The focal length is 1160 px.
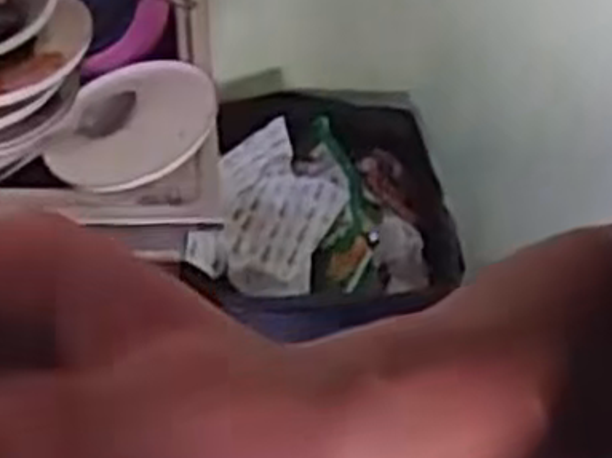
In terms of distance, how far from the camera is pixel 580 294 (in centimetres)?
43.4

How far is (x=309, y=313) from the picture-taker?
1.298 m

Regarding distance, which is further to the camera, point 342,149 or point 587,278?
point 342,149

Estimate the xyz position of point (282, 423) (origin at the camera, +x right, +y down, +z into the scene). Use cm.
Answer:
(-0.5, 4.3, 25.8)

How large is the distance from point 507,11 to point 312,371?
3.996 feet

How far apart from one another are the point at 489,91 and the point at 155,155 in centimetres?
59.9

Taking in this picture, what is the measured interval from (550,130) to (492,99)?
103mm

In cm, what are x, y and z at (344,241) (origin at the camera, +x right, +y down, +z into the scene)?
(4.7, 1.6, 141.3)

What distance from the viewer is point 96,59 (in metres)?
1.153

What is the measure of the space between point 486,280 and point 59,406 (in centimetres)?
25.2

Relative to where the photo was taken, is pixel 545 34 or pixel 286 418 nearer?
pixel 286 418

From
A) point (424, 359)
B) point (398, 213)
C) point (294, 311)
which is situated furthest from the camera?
point (398, 213)

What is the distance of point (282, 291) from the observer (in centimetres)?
138.2

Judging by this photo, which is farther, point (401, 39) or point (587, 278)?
point (401, 39)

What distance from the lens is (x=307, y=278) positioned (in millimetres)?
1382

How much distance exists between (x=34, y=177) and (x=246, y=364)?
0.890 m

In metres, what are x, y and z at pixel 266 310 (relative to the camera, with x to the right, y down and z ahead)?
(-0.044, 0.090, 1.286)

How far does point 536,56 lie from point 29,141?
2.362ft

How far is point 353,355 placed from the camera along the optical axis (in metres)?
0.314

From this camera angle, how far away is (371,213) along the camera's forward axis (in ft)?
4.720

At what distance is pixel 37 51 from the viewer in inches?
43.27

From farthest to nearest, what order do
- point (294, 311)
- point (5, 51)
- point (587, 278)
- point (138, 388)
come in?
point (294, 311) → point (5, 51) → point (587, 278) → point (138, 388)

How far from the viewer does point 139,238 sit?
108.7cm
